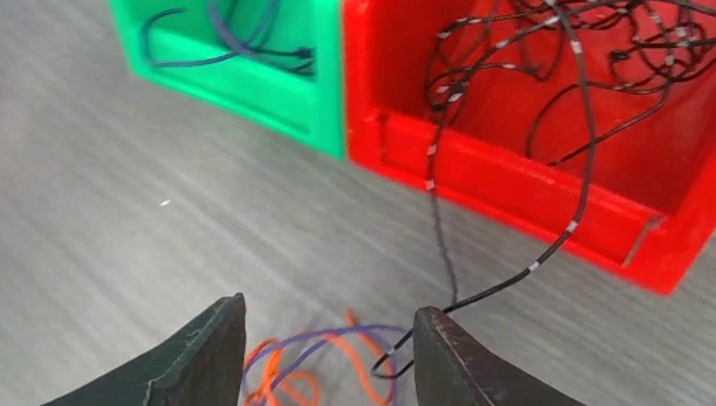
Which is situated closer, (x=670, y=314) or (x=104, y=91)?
(x=670, y=314)

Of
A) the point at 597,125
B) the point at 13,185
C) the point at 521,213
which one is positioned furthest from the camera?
the point at 13,185

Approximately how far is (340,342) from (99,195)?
0.523ft

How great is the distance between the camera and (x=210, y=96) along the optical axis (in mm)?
254

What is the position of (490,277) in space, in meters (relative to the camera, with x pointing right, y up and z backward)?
(0.051, -0.029, -0.231)

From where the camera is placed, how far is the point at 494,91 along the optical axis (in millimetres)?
241

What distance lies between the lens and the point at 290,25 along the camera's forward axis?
285 mm

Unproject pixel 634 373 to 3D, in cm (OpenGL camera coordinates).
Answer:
(9.7, -6.0, -20.7)

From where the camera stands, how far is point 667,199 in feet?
0.693

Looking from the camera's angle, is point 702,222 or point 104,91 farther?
point 104,91

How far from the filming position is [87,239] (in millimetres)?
311

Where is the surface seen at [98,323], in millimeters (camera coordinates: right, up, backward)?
(-135, -62, -298)

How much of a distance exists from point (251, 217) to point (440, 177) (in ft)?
0.343

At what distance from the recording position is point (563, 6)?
23.6 cm

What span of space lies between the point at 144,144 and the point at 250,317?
0.112 metres

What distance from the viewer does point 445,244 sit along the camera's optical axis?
240 mm

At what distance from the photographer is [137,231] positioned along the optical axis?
30.0cm

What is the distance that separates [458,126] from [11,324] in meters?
0.266

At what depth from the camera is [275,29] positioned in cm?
28.8

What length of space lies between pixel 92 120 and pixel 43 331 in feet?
0.389

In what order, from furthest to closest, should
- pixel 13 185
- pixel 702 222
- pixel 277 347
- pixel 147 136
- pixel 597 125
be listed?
1. pixel 13 185
2. pixel 147 136
3. pixel 277 347
4. pixel 597 125
5. pixel 702 222

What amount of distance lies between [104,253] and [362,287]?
0.479 ft

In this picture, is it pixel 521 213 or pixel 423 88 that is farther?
pixel 423 88
